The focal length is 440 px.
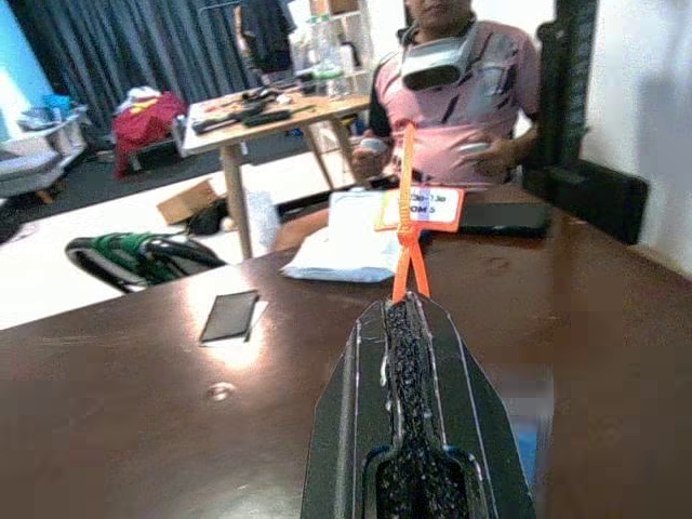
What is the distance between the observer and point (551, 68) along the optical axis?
0.896 meters

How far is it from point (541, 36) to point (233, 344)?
2.802ft

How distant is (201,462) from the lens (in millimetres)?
361

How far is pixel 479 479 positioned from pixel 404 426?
1.3cm

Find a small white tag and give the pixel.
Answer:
(422,209)

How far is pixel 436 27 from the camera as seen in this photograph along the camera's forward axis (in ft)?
3.148

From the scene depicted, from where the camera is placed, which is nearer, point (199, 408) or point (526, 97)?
point (199, 408)

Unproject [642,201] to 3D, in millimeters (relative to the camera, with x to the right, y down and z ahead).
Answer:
(739, -147, 1109)

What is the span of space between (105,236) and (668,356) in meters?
0.803

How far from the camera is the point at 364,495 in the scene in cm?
6.2

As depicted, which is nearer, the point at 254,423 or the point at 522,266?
the point at 254,423

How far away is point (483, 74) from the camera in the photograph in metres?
0.975

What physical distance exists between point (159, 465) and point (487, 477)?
380 mm

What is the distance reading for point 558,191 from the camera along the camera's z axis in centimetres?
95.3

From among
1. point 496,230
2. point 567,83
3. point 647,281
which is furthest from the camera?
point 567,83

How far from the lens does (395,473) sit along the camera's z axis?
0.065 metres

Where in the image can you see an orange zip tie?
[408, 231]

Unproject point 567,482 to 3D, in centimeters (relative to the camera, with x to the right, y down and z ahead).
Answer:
(14.4, 14.8, 29.2)

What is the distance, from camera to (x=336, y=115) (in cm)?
134.1
